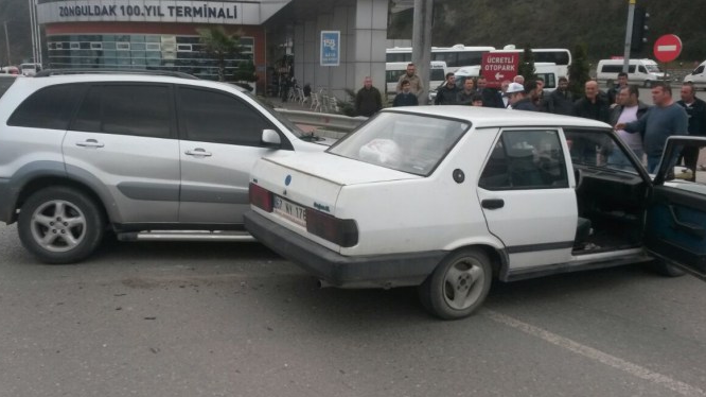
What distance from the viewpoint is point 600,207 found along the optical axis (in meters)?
6.01

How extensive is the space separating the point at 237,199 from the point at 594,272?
3455 mm

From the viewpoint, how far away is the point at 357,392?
12.0 ft

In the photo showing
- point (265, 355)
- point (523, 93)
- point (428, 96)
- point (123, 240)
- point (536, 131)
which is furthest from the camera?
point (428, 96)

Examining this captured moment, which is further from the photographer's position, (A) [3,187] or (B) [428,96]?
(B) [428,96]

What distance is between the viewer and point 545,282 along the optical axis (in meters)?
5.82

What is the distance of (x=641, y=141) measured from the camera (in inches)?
338

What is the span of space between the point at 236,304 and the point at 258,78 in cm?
3230

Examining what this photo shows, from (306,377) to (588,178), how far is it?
3499mm

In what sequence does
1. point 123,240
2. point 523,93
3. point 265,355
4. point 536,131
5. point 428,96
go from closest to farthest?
point 265,355, point 536,131, point 123,240, point 523,93, point 428,96

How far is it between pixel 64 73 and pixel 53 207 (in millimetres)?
1283

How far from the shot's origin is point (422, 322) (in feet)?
15.5

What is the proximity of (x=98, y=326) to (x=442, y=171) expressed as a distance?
2611 mm

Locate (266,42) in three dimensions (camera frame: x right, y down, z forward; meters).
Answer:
(-5.37, -9.66, 39.73)

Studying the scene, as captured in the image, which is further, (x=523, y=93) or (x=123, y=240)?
(x=523, y=93)

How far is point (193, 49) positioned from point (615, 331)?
36172 mm

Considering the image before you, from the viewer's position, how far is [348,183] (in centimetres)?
419

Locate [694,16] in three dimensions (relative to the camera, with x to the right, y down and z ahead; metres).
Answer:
(29.29, -15.58, 55.44)

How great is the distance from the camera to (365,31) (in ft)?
73.7

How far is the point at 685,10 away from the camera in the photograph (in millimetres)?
56051

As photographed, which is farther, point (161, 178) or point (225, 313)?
point (161, 178)

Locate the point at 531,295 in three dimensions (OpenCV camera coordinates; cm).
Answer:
(151, 82, 546)

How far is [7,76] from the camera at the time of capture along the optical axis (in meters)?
16.7
